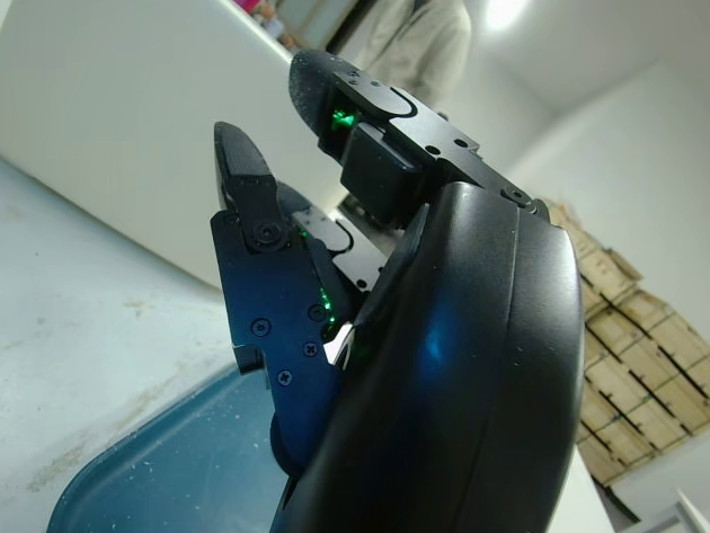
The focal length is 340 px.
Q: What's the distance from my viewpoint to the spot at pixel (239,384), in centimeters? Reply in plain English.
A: The spot at pixel (239,384) appears at a camera distance of 21.3 centimeters.
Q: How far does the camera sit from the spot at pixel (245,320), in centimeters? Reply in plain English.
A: Relative to the camera, the spot at pixel (245,320) sits at a depth of 7.1 centimeters.
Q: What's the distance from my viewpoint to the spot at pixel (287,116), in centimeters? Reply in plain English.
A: From the lens, the spot at pixel (287,116) is about 21.9 centimeters away.
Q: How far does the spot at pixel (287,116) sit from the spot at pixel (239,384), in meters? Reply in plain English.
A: Measured in 3D, the distance from the spot at pixel (239,384) to the spot at pixel (287,116) is 0.177 meters.
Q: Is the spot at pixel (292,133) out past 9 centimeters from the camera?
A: Yes.
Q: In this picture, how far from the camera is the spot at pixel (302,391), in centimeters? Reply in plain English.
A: The estimated depth of the spot at pixel (302,391) from the camera is 6.7 centimeters.
